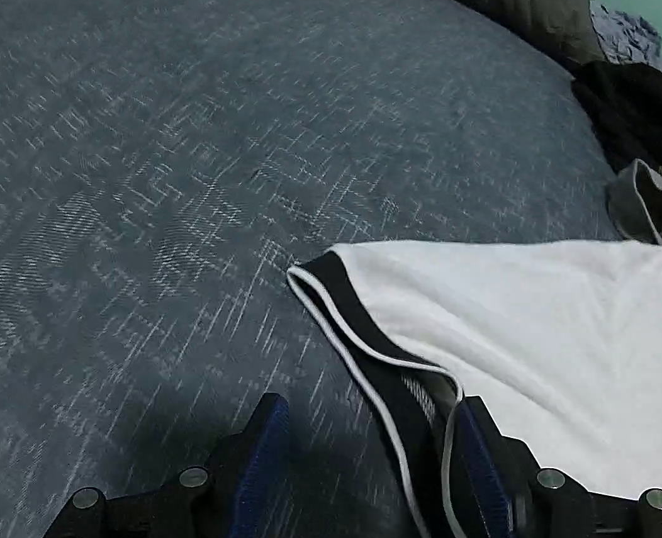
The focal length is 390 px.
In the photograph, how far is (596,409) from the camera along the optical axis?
15.4 centimetres

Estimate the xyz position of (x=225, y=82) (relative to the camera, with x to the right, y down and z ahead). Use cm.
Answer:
(-6.3, -10.8, 20.1)

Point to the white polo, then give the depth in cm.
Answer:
[546,336], 16.6 cm

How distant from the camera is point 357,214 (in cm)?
17.6

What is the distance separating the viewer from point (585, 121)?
1.245ft

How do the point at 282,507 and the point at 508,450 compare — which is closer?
the point at 508,450

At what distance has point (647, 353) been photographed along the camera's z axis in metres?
0.187

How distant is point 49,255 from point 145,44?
167 millimetres

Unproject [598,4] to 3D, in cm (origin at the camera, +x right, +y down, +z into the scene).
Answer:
(44.3, -47.9, 43.0)

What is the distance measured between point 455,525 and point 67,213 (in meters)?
0.189

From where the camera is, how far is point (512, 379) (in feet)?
0.481

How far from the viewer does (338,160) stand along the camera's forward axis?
0.191 metres

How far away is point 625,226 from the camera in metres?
0.271

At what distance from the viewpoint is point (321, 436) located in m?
0.121

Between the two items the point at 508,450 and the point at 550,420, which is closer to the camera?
the point at 508,450

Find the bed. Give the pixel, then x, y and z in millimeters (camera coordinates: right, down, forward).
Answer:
(131, 134), at (-97, -65, 161)

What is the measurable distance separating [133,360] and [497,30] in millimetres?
573

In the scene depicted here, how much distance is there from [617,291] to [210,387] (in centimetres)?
24.3

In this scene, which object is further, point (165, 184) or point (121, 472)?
point (165, 184)
